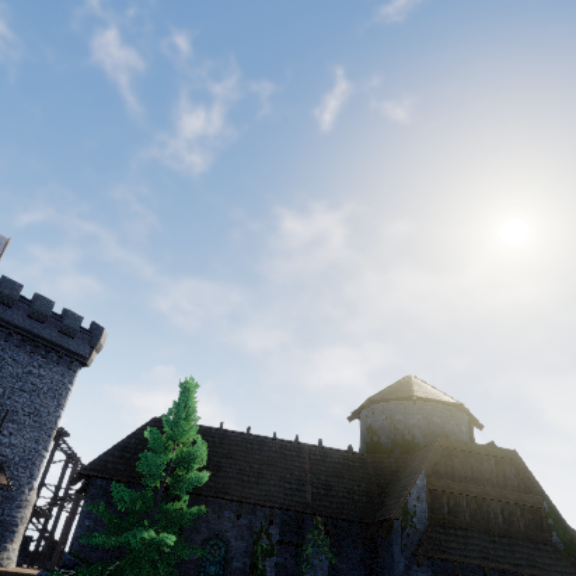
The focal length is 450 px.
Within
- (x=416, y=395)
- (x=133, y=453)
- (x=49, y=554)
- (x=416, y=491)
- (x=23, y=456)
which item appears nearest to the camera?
(x=416, y=491)

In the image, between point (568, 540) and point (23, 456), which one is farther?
point (23, 456)

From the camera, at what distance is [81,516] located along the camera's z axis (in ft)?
56.1

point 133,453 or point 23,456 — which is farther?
point 23,456

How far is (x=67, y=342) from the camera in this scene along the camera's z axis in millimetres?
33185

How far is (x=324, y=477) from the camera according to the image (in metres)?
20.0

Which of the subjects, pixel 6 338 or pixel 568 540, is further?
pixel 6 338

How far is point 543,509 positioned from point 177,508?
1350cm

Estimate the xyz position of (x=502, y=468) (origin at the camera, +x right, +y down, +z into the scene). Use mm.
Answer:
(8211, 7073, 18006)

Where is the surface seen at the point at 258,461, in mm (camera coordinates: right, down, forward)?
(-1397, 7857, 19964)

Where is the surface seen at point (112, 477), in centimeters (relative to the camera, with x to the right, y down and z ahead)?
(-711, 769, 1750)

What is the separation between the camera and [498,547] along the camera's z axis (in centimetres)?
1609

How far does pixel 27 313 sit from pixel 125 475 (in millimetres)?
19144

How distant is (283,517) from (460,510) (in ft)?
22.2

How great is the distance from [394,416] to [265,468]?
22.9 ft

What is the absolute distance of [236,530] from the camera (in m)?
17.8

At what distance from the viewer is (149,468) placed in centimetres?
1498

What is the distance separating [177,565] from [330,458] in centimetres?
796

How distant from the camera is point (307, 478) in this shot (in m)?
19.7

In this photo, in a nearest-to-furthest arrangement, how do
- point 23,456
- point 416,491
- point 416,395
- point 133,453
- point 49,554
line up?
point 416,491 < point 133,453 < point 416,395 < point 23,456 < point 49,554

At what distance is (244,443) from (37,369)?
19364mm

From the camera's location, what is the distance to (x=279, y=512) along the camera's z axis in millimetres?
18273

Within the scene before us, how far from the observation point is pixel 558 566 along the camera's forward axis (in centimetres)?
1594
